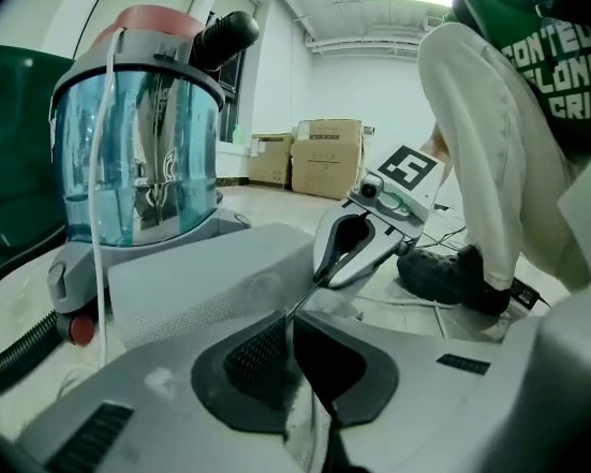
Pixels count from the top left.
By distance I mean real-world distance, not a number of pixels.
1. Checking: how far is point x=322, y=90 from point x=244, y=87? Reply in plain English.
The distance is about 5.2 feet.
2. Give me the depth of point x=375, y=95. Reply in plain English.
I'd estimate 6.4 feet.
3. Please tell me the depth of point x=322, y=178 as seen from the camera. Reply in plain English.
I'd say 4.3 feet.
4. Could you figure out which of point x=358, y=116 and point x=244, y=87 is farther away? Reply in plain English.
point x=358, y=116
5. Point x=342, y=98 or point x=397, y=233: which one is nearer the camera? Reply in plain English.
The closer one is point x=397, y=233.
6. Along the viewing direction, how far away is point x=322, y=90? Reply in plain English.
Looks like 7.3 feet.
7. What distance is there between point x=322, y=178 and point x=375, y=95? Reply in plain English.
It's about 7.1 feet.
